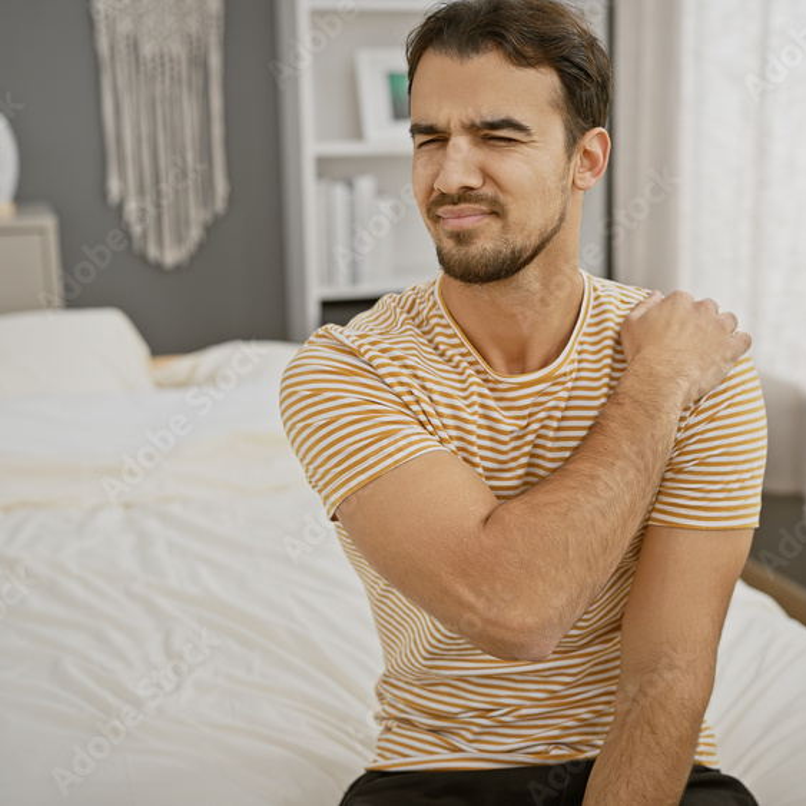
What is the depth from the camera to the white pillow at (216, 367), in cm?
294.1
